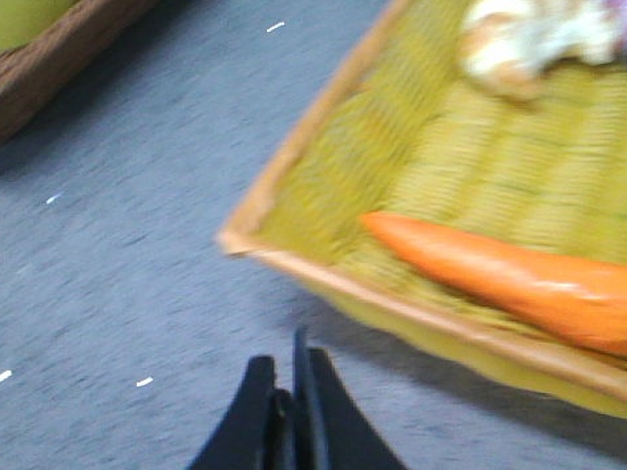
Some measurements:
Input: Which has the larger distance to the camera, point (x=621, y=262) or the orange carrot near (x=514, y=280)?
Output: point (x=621, y=262)
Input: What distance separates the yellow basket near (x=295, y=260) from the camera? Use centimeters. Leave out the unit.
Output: 26.7
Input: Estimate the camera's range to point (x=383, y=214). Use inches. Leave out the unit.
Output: 13.6
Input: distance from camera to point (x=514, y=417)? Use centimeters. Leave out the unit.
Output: 31.1
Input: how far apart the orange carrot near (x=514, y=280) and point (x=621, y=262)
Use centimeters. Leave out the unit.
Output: 8.5
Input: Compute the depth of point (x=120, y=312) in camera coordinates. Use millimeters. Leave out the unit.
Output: 349
